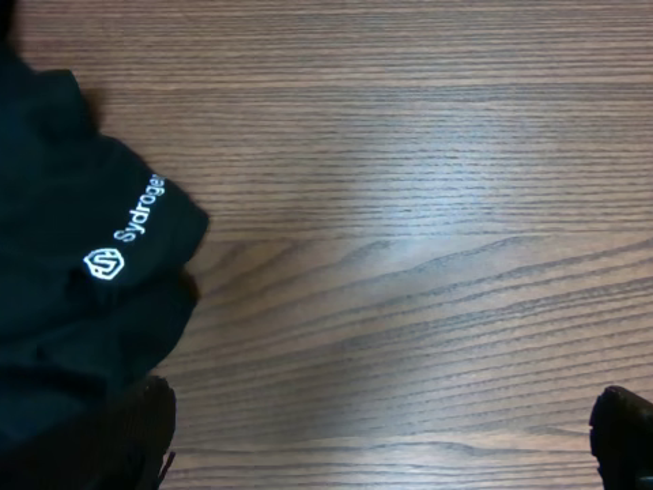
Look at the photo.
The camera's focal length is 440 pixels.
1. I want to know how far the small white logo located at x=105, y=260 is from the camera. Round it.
It's about 21 centimeters away.
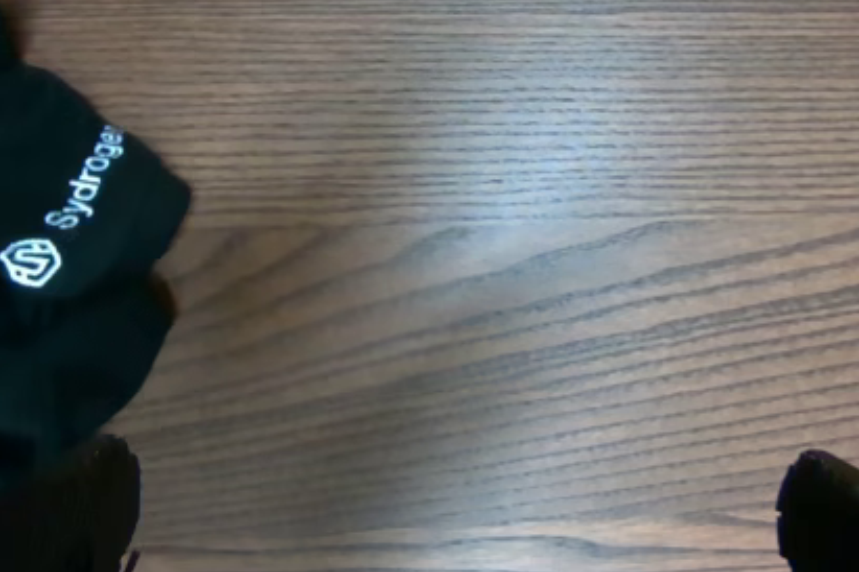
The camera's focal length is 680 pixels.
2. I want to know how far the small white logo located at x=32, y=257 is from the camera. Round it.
It's about 21 centimeters away.
